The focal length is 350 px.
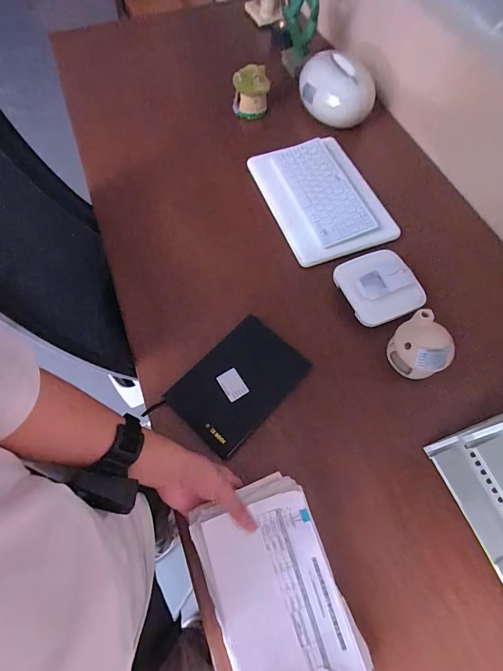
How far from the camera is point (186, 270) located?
943mm

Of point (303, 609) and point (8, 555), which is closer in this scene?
point (8, 555)

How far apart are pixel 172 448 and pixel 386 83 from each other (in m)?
1.105

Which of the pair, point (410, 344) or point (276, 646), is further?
point (410, 344)

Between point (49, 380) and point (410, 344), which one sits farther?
point (410, 344)

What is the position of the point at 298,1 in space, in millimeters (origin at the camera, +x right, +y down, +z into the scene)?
(115, -823, 858)

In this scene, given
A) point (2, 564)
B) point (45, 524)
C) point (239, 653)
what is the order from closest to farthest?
point (2, 564) → point (45, 524) → point (239, 653)

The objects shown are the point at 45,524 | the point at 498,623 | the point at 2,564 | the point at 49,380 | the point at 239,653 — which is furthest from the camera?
the point at 498,623

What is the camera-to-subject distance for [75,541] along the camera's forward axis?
294mm

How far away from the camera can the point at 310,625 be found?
1.394 ft

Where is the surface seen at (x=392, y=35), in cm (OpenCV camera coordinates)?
(36.9, -78.4, 91.2)

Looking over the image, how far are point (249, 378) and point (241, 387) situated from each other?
0.069m

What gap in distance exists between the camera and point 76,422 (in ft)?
1.219

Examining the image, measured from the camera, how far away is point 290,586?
439 mm

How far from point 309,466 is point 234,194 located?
74.3 cm

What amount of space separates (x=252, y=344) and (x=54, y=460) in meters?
0.365

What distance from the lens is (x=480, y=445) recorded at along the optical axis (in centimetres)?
45.1

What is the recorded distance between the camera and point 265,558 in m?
0.448

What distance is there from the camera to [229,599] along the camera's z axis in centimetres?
42.9

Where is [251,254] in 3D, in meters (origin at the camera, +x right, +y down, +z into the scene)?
(0.001, -0.211, 0.906)

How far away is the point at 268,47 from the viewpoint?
1037mm

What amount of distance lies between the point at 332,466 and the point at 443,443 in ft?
0.570

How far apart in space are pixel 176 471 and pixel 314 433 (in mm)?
259
